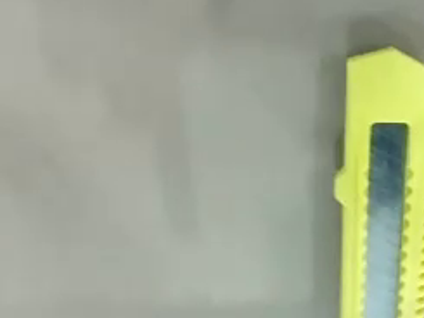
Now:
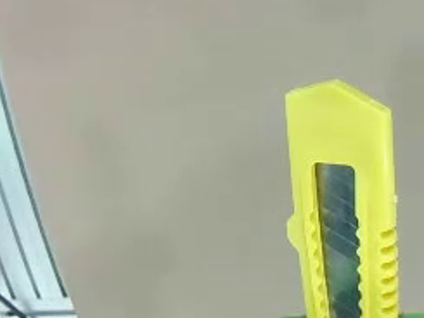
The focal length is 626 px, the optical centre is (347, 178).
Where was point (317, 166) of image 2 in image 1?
moved
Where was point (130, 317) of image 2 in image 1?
out of view
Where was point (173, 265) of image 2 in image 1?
out of view
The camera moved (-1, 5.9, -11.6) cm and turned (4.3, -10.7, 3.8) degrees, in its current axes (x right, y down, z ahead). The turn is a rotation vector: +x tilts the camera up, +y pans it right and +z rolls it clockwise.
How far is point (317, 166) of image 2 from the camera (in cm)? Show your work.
Match in image 1: it moved, so can't triangulate
Depth by eye ≈ 12.3 cm
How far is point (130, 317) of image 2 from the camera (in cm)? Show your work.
Match in image 1: out of view, so can't triangulate
Depth by eye ≈ 33.9 cm
